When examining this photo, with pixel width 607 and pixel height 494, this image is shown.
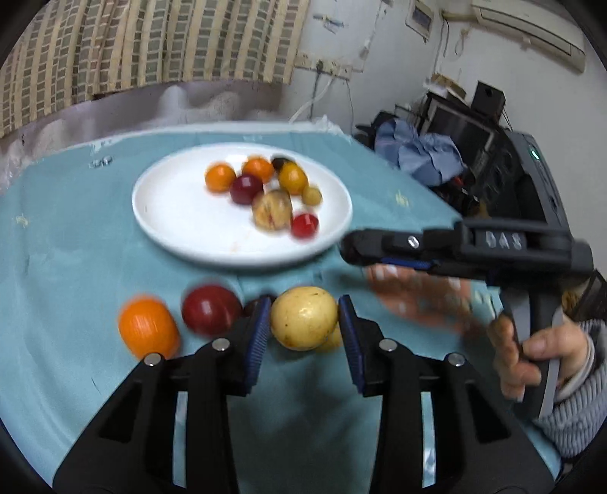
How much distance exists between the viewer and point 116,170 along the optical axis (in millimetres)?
267

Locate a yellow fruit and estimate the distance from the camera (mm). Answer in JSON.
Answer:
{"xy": [303, 317], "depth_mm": 109}

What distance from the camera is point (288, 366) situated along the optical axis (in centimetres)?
14.3

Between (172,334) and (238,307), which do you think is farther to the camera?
(238,307)

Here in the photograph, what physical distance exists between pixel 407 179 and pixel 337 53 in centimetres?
94.2

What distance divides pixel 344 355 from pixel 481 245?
4.76 inches

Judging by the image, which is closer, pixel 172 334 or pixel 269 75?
pixel 172 334

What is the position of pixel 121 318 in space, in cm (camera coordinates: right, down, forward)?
(-10.9, 4.6, 10.3)

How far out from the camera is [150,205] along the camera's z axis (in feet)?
0.700

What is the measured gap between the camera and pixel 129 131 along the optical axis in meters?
0.701

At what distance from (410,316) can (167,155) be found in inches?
16.37

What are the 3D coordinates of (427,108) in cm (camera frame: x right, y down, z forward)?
(81.2, -86.7, 118.4)

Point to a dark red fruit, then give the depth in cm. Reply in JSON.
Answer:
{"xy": [209, 309], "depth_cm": 13.1}

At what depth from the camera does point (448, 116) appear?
1075mm

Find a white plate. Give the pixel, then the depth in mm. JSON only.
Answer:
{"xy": [159, 212], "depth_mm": 217}

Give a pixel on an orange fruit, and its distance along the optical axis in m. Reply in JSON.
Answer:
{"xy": [148, 330], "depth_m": 0.105}

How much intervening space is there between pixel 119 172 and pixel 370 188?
1.334 feet

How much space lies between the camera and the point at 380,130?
0.995m

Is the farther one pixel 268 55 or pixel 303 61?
pixel 303 61

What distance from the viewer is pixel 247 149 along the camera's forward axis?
34.1 centimetres

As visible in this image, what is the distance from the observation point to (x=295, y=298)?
118 mm
